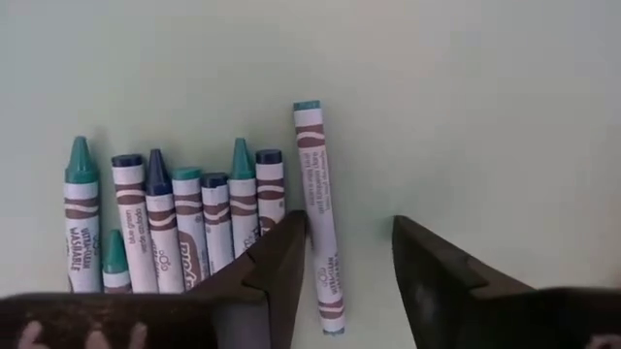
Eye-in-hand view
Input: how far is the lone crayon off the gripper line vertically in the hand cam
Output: up 0.3 in
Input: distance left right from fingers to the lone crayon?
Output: left 0.4 in
